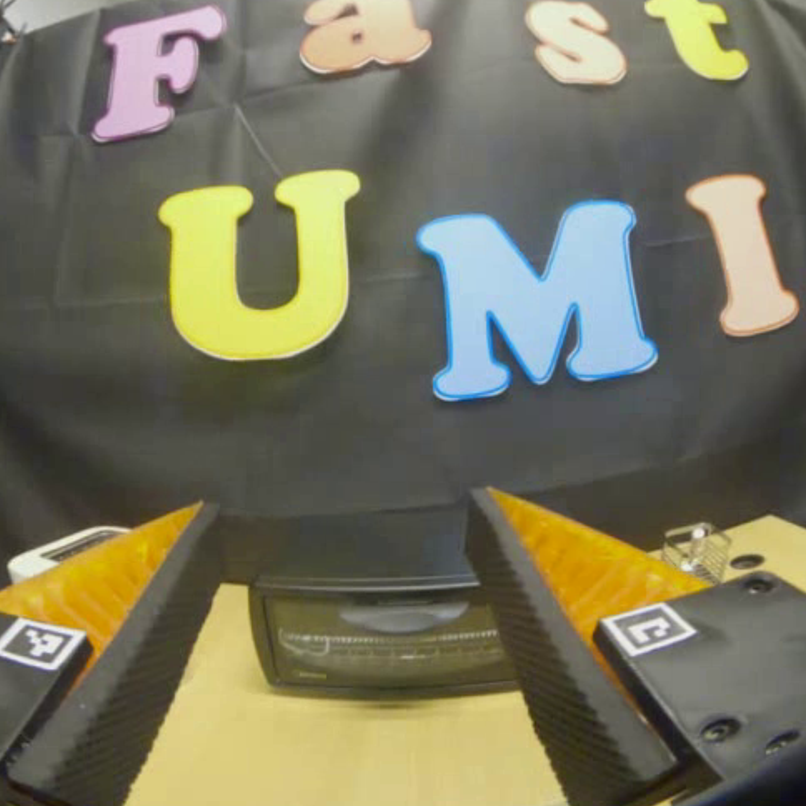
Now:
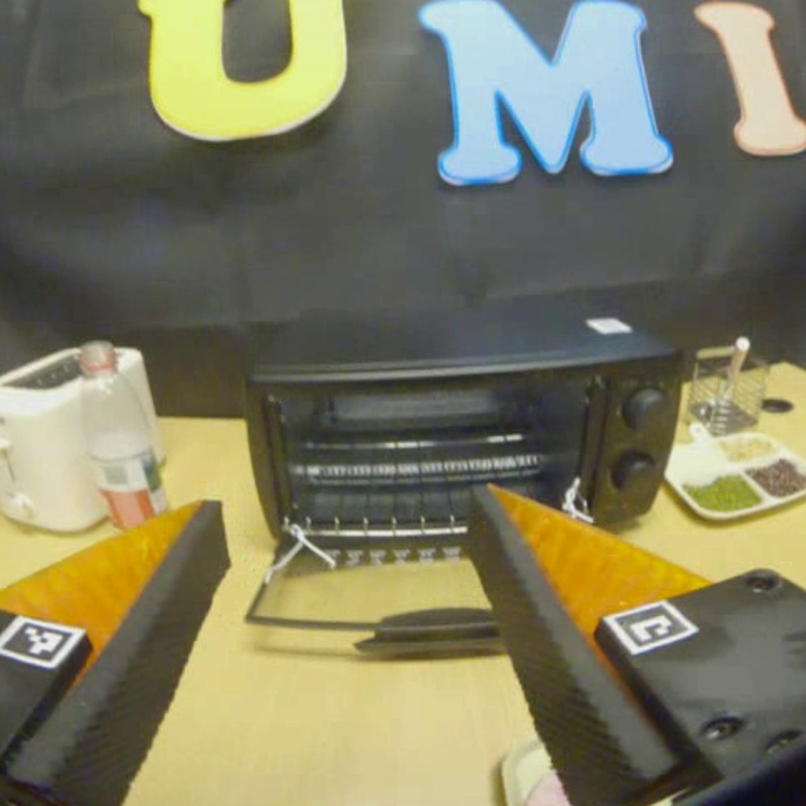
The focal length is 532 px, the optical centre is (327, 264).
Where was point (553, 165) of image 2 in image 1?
[541, 378]
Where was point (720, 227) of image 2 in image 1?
[702, 411]
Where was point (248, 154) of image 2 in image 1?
[260, 371]
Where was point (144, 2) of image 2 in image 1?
[163, 211]
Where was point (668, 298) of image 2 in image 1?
[649, 483]
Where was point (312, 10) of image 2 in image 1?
[317, 235]
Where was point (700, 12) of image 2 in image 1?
[691, 194]
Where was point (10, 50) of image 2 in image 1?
[42, 241]
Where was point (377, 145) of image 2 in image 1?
[377, 365]
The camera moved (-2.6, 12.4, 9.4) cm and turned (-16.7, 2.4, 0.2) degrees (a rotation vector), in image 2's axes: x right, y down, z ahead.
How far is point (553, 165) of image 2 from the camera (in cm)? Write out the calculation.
Same point in image 1: (541, 378)
Lens distortion: too large to triangulate
Depth ~ 69.4 cm
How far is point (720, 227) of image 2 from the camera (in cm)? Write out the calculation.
Same point in image 1: (702, 411)
Lens distortion: too large to triangulate
Depth ~ 65.8 cm
